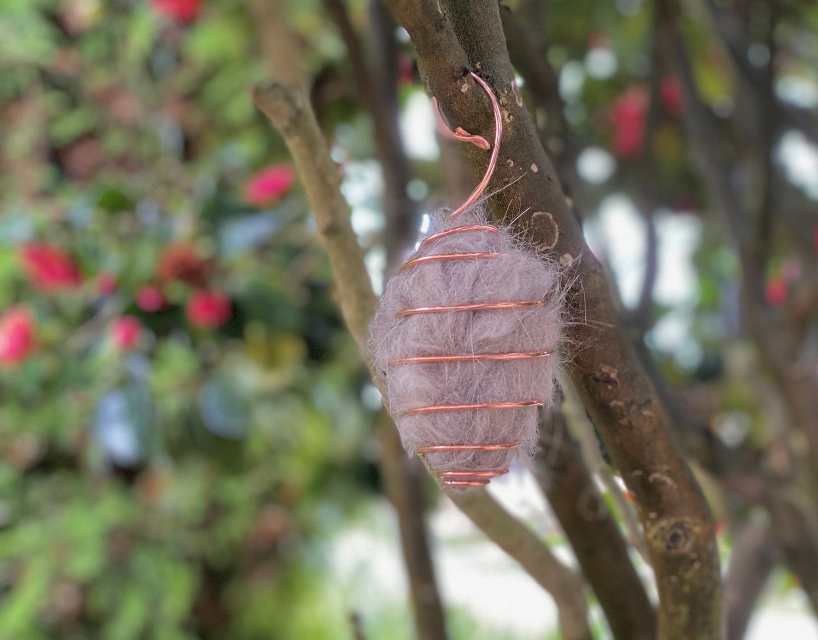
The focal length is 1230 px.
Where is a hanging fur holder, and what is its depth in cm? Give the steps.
Location: (468, 340)
Edge pixels: (461, 484), (481, 78)
Span in the image = √((481 - 461)² + (484 - 78)²) = 406 px
Physical span ≈ 16.6 cm
Distance = focal length · physical span / span in the image = 1230 · 16.6 / 406 = 50.3 cm
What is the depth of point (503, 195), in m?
0.53
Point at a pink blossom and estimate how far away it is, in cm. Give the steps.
Location: (629, 123)
Edge pixels: (626, 157), (633, 88)
Span in the image = √((633 - 626)² + (157 - 88)²) = 69 px
Physical span ≈ 8.3 cm
Distance = focal length · physical span / span in the image = 1230 · 8.3 / 69 = 148.0 cm
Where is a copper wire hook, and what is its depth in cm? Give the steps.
Location: (476, 141)
Edge pixels: (473, 204), (479, 76)
Span in the image = √((479 - 473)² + (204 - 76)²) = 128 px
Physical span ≈ 5.3 cm
Distance = focal length · physical span / span in the image = 1230 · 5.3 / 128 = 50.9 cm
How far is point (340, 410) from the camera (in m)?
1.65
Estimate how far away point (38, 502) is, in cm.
170.0
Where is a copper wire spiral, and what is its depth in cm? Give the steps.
Location: (468, 306)
Edge pixels: (464, 487), (471, 71)
Span in the image = √((471 - 464)² + (487 - 71)²) = 416 px
Physical span ≈ 17.2 cm
Distance = focal length · physical span / span in the image = 1230 · 17.2 / 416 = 50.9 cm
